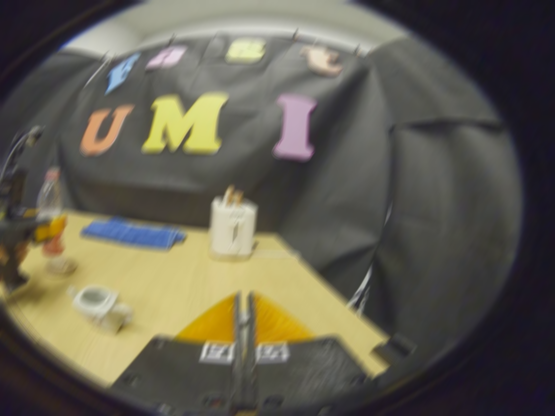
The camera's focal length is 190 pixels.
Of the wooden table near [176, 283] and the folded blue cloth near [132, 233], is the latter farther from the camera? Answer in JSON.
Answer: {"answer": true}
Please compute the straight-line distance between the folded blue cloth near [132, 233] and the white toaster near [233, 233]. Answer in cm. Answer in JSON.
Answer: {"answer_cm": 34.6}
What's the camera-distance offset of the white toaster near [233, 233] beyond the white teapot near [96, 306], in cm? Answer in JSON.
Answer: {"answer_cm": 39.2}
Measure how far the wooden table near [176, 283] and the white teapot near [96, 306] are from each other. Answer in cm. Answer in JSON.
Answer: {"answer_cm": 20.8}
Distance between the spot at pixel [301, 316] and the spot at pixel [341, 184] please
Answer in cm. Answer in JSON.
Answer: {"answer_cm": 58.3}
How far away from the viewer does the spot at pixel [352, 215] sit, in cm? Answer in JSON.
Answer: {"answer_cm": 72.8}
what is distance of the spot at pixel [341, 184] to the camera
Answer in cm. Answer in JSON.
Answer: {"answer_cm": 71.9}
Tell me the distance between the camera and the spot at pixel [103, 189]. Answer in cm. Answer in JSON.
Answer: {"answer_cm": 57.1}
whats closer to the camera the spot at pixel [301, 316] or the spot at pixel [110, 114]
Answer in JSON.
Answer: {"answer": "spot at pixel [301, 316]"}
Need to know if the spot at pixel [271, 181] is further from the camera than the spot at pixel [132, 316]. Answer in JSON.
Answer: {"answer": true}
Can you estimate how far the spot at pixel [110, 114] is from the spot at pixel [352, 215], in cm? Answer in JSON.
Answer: {"answer_cm": 122.2}
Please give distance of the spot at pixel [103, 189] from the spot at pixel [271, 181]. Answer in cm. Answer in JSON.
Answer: {"answer_cm": 74.0}
